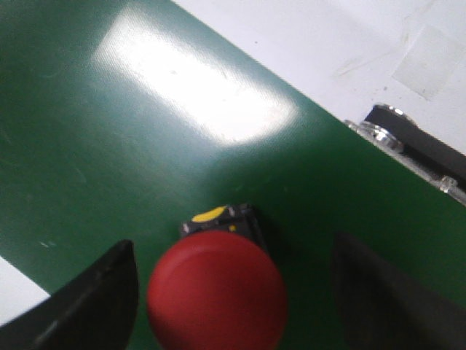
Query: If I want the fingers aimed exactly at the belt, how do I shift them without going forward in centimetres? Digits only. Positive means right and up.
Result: (-6.0, +2.7)
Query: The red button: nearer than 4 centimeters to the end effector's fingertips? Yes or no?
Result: Yes
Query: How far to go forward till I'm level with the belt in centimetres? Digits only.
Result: 6.7
